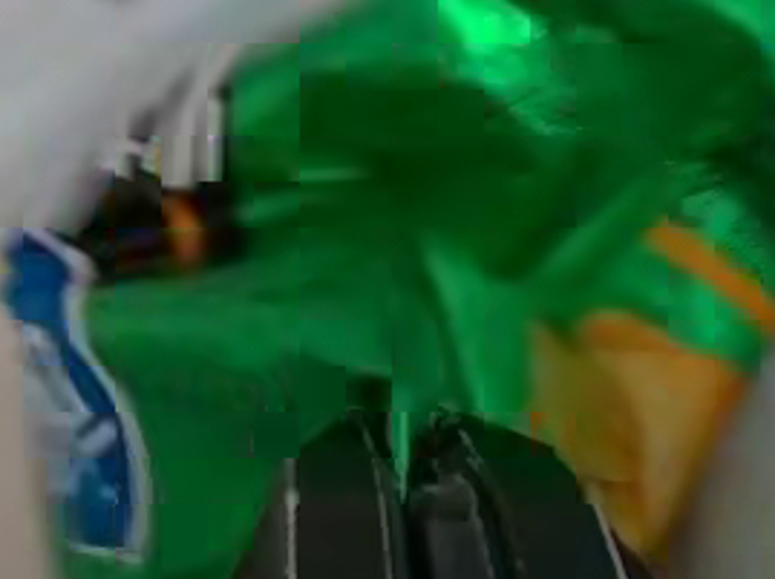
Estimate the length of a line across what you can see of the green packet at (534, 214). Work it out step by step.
True span ≈ 5.5 cm
Endpoints: (363, 1), (713, 437)
Span in pixels = sqrt((713 - 363)^2 + (437 - 1)^2) = 559 px
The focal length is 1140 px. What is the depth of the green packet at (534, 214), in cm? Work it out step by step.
Depth = focal length * true span / span in pixels = 1140 * 5.5 / 559 = 11.2 cm
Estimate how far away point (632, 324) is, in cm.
11.0
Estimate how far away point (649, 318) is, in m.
0.110
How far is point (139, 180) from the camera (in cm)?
12.6
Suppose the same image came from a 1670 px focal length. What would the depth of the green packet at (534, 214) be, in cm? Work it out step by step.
Depth = focal length * true span / span in pixels = 1670 * 5.5 / 559 = 16.4 cm
